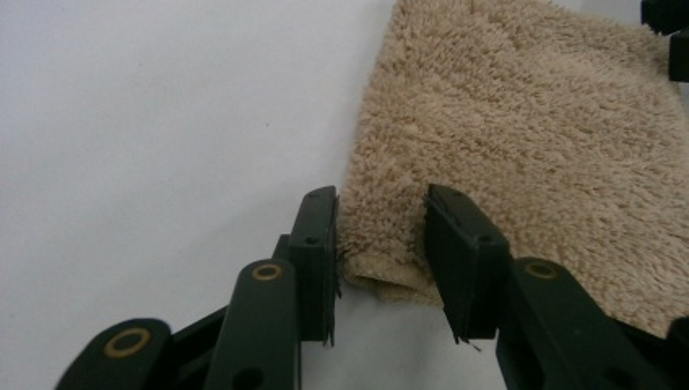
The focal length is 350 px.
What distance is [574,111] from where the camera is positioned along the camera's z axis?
0.447ft

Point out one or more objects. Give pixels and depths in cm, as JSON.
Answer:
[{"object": "towel", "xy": [520, 147], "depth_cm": 12.2}]

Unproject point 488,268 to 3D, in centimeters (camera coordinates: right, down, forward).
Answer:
(2.9, 1.5, 7.1)

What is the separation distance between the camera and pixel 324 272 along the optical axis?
0.073m

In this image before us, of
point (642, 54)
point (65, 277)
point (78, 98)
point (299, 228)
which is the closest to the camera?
point (299, 228)

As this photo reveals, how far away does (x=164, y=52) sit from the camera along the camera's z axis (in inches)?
5.34

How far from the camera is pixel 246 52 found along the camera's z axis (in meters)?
0.141

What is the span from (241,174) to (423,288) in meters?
0.071

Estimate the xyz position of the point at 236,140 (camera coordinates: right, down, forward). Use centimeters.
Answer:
(-3.9, -2.0, 12.6)

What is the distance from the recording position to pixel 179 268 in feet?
0.352

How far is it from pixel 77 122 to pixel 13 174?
2.4 centimetres

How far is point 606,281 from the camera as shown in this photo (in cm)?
10.2

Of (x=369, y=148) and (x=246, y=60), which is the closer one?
(x=369, y=148)

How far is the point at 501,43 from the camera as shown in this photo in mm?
145

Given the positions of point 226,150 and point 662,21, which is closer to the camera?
point 226,150

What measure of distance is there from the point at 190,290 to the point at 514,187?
0.106m

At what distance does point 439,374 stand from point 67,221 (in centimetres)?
12.3

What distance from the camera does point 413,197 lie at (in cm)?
10.1
